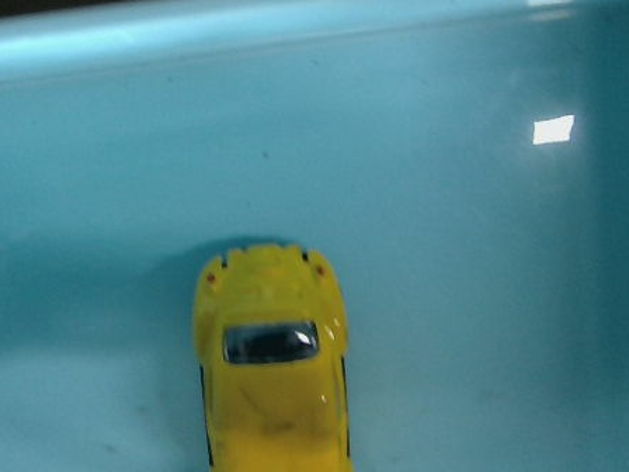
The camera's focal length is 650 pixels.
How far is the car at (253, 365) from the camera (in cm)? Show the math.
True size ≈ 4.1 cm
Endpoints: (201, 368), (344, 361)
Size in the image = sqrt((344 - 201)^2 + (368 - 361)^2) = 143 px
Distance = focal length * true size / size in the image = 650 * 4.1 / 143 = 18.6 cm
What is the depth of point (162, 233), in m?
0.214
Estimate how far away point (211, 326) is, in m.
0.184
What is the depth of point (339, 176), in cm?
21.1
